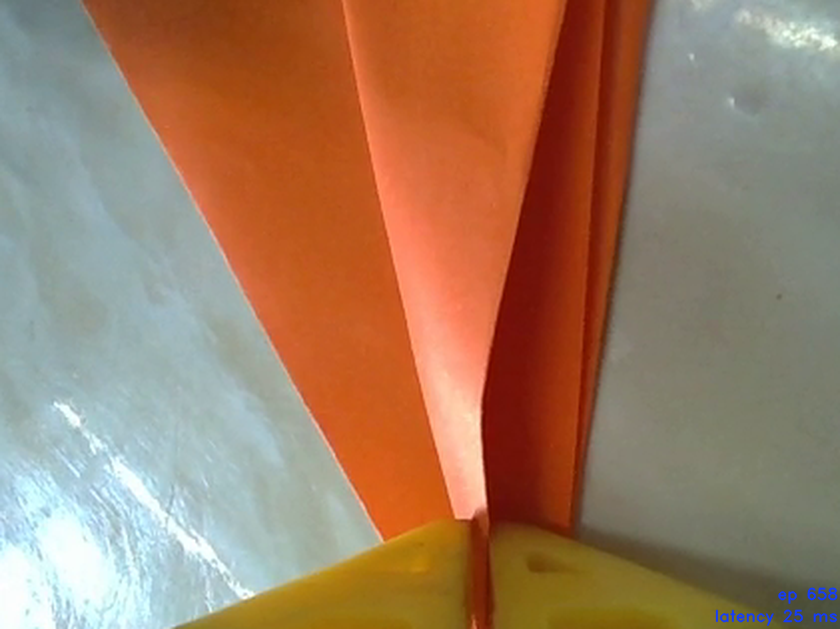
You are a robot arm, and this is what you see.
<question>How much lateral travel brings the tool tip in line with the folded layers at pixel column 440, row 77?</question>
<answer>Left by 5 mm</answer>
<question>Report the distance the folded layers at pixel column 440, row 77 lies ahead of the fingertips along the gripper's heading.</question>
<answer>Approximately 16 mm</answer>
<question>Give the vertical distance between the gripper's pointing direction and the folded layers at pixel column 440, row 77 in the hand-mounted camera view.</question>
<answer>Up by 54 mm</answer>
